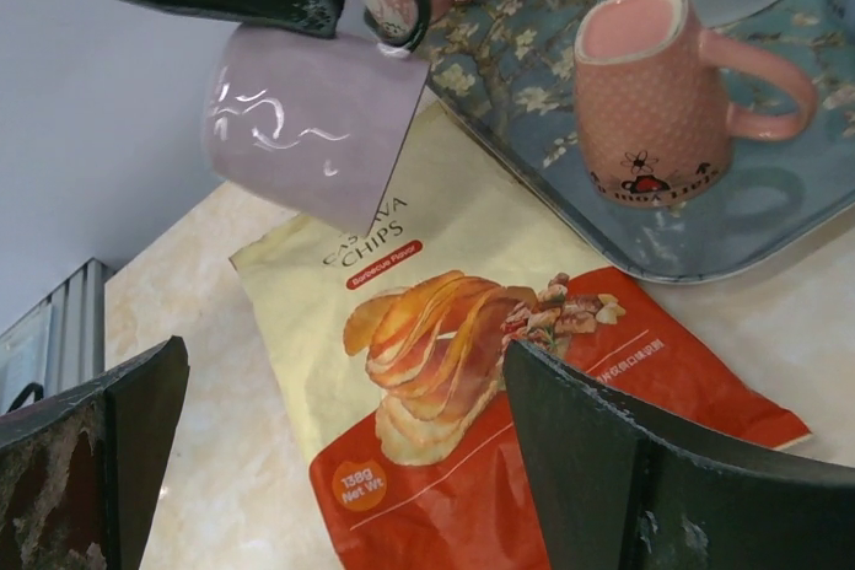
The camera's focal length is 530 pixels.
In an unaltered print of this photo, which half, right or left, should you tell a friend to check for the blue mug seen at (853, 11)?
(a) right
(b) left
(a)
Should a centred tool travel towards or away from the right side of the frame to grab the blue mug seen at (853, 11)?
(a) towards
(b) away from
(a)
